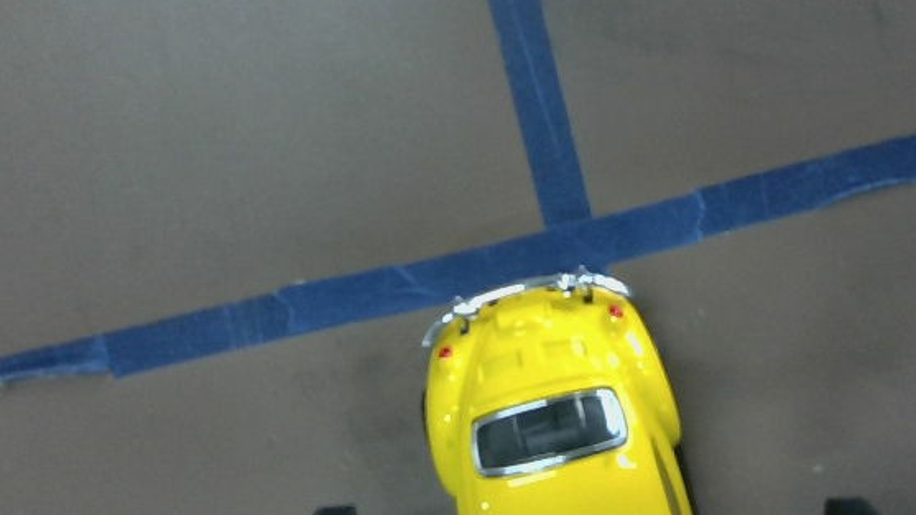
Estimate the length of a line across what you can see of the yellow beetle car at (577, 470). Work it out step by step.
Physical size ≈ 4.1 cm
Edges: (456, 500), (675, 447)
Apparent size = √((675 − 456)² + (500 − 447)²) = 225 px
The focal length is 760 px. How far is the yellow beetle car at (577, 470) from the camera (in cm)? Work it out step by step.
Distance = focal length × physical size / apparent size = 760 × 4.1 / 225 = 13.8 cm
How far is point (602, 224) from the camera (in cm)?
15.6
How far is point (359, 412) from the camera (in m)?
0.162
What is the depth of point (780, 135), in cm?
15.3
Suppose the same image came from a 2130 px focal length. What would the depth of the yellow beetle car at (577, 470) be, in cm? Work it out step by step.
Distance = focal length × physical size / apparent size = 2130 × 4.1 / 225 = 38.8 cm
